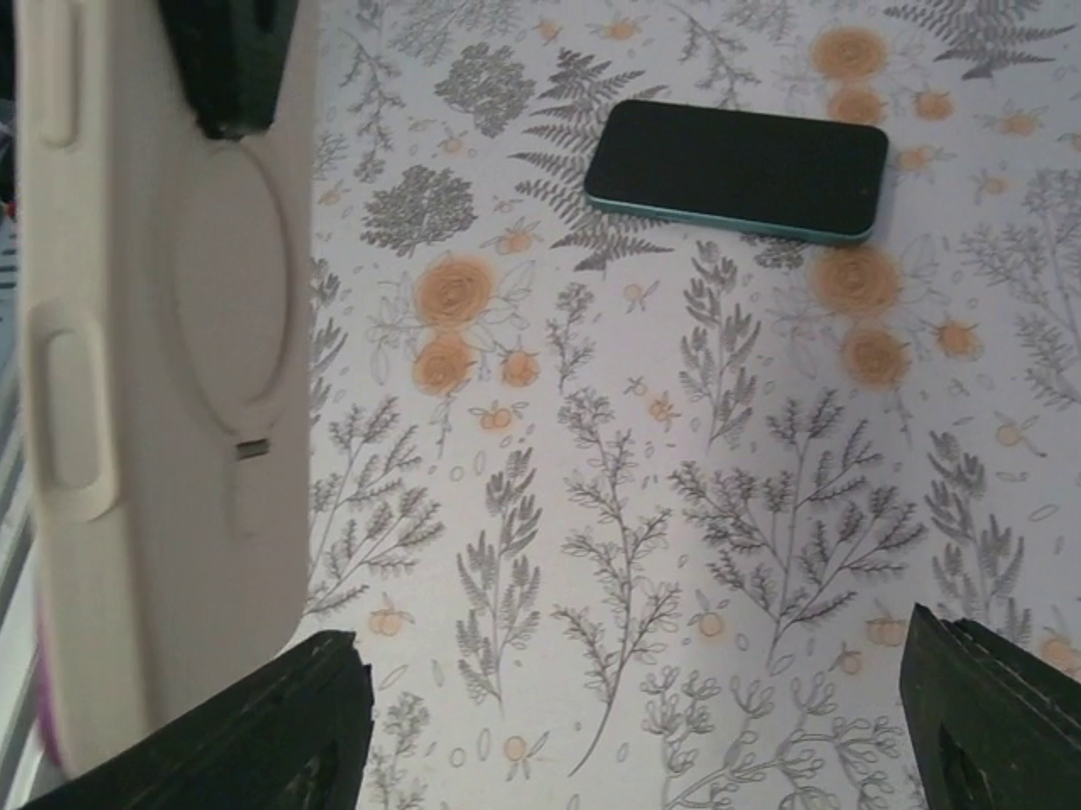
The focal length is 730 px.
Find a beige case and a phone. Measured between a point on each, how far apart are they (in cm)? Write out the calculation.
Beige case: pixel (161, 211), depth ~ 9.6 cm
Phone: pixel (754, 172), depth ~ 36.3 cm
Difference across the image ~ 15.4 cm
Depth difference = 36.3 - 9.6 = 26.7 cm
Distance = sqrt(difference across the image**2 + depth difference**2) = sqrt(15.4**2 + 26.7**2) = 30.8 cm
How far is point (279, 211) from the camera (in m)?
0.14
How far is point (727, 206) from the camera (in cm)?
35.7
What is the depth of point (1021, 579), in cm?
28.2
